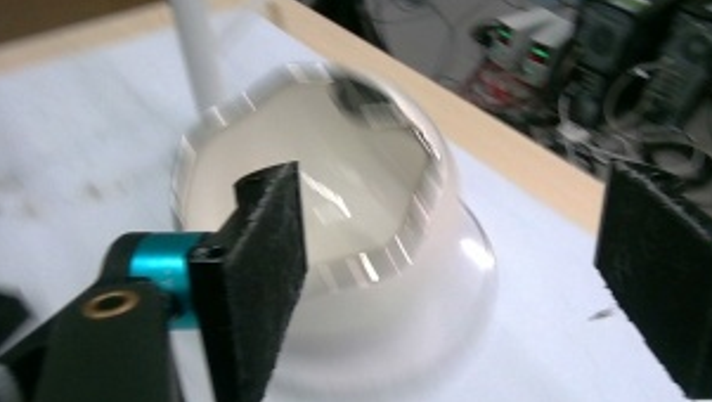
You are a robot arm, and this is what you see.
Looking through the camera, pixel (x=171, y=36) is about 20.4 inches away.
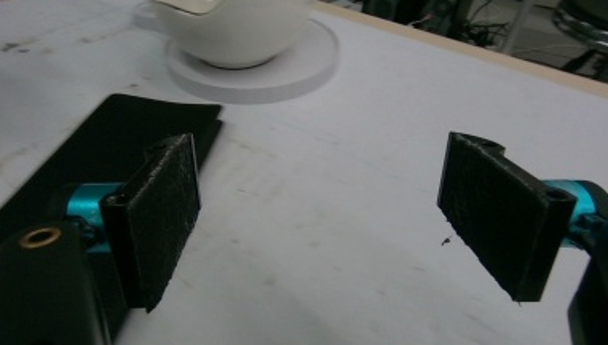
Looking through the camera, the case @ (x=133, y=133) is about 9.7 inches away.
